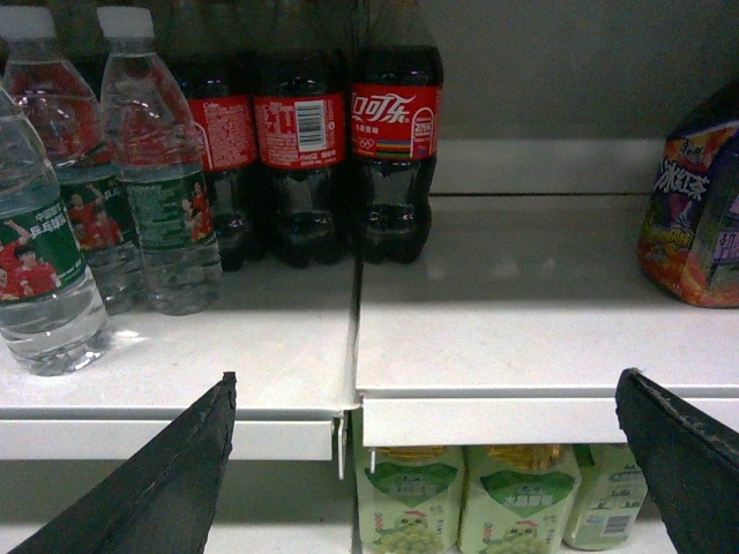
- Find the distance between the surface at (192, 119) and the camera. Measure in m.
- Roughly 0.343 m.
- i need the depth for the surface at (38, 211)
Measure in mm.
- It's about 274 mm away.
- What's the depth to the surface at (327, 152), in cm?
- It's about 39.9 cm away.
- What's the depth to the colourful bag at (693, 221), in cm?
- 35.9 cm or so.
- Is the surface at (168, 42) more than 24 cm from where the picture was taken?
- yep
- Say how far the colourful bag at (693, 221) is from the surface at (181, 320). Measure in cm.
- About 41.9 cm apart.
